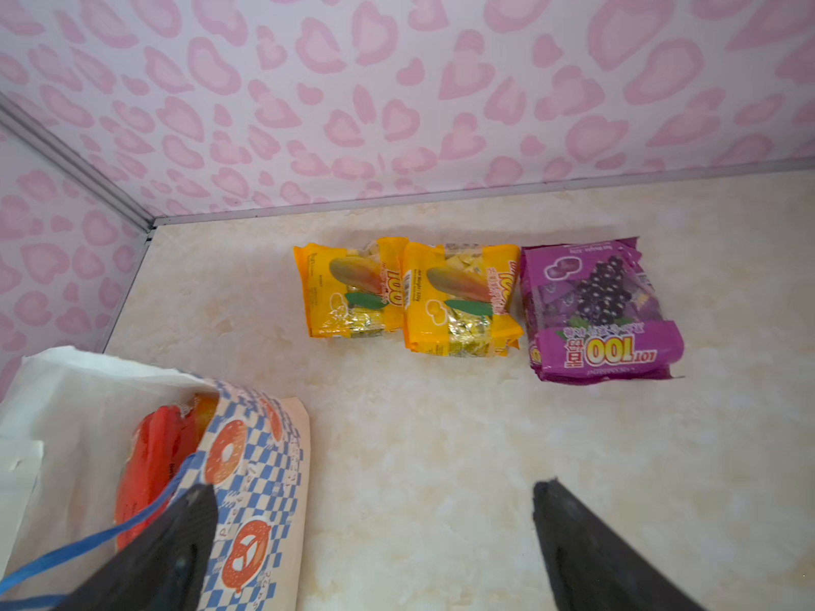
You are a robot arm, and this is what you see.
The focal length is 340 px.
> Which sideways direction should the gripper take to line up with the yellow packet at pixel (458, 281)?
right
> Quick check: is the purple packet at pixel (600, 334) to the left of the end effector? Reply YES or NO.
NO
> Would moving the gripper ahead by 50 cm leave its fingertips short of the purple packet at pixel (600, 334)? Reply YES or NO.
NO
> After the gripper moves 70 cm in its pointing direction, are the fingertips beyond the point level with the yellow packet at pixel (458, 281)? Reply YES or NO.
YES
